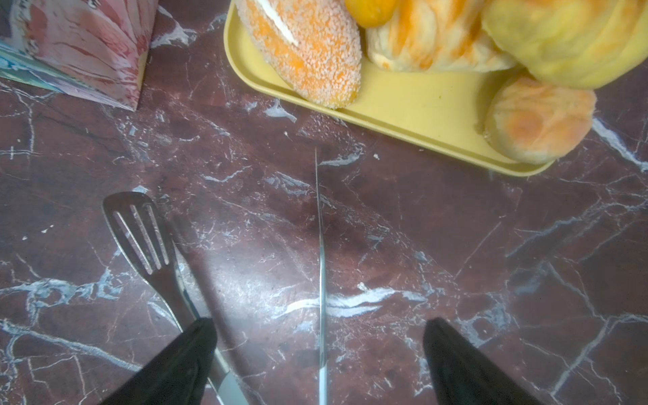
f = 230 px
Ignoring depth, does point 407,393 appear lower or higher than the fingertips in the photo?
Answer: Lower
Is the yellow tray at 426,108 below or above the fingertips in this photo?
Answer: Above
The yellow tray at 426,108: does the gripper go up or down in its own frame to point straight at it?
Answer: Up
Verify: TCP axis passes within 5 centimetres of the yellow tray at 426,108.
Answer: No
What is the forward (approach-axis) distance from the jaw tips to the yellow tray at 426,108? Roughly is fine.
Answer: 13 centimetres
